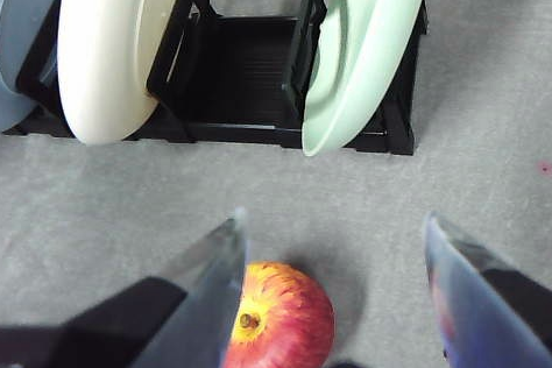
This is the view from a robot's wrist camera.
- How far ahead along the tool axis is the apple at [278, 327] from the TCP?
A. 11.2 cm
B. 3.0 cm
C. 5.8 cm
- A
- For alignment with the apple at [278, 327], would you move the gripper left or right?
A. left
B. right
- A
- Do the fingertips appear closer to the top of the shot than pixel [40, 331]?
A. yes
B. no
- A
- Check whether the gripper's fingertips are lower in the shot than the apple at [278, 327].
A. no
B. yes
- A
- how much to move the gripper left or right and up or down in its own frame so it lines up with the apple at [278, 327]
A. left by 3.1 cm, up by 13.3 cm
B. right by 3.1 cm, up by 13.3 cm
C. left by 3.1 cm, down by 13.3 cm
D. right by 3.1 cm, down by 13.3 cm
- C
